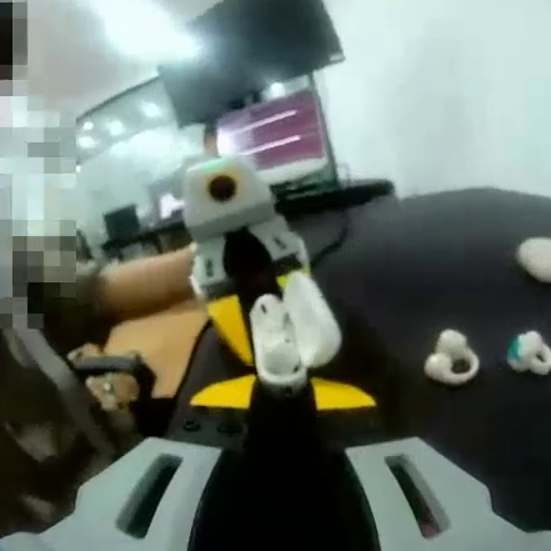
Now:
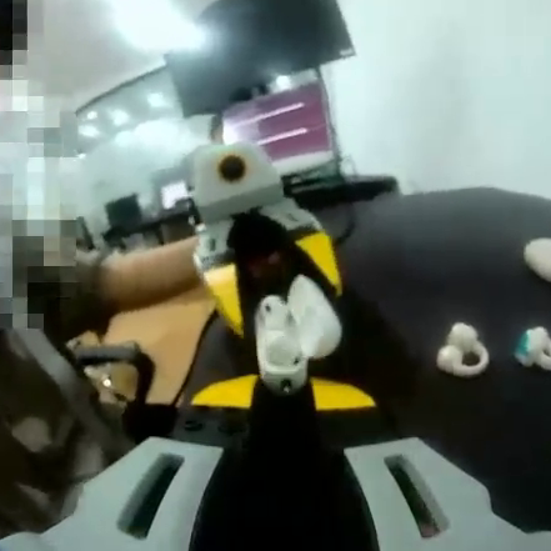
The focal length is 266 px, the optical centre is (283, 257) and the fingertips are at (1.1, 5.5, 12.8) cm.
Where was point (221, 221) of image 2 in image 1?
[213, 239]
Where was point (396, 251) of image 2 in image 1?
[389, 257]
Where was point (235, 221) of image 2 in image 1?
[226, 239]
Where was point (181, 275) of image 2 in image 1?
[179, 284]
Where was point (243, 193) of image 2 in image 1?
[233, 211]
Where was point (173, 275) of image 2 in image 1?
[170, 283]
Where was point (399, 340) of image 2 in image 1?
[388, 348]
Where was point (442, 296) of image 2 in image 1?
[433, 302]
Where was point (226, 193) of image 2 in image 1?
[217, 212]
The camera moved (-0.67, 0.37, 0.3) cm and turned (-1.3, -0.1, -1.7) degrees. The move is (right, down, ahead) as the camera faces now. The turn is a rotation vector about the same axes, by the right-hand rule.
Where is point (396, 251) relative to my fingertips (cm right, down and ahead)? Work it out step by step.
Match in image 1: (389, 257)
Lens distortion: small
Without the rotation = (389, 257) rotated by (1.3, 0.1, 1.7) degrees = (390, 254)
Disparity in x = 390 - 396 = -6 px, too small to triangulate
Estimated depth: about 27.2 cm
Right of the camera: about 12.4 cm
Down from the camera: about -0.7 cm
Offset = (right, down, depth) - fingertips = (12.4, -0.7, 27.2) - (1.1, 5.5, 12.8) = (11.3, -6.2, 14.4) cm
Between the fingers? no
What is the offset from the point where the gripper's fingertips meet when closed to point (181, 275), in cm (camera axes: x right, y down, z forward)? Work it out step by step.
Match in image 1: (179, 284)
Lens distortion: small
Without the rotation = (179, 284) rotated by (1.3, 0.1, 1.7) degrees = (179, 275)
Disparity in x = 179 - 181 = -2 px, too small to triangulate
Estimated depth: about 31.0 cm
Right of the camera: about -12.5 cm
Down from the camera: about 2.2 cm
Offset = (right, down, depth) - fingertips = (-12.5, 2.2, 31.0) - (1.1, 5.5, 12.8) = (-13.6, -3.3, 18.2) cm
Between the fingers? no
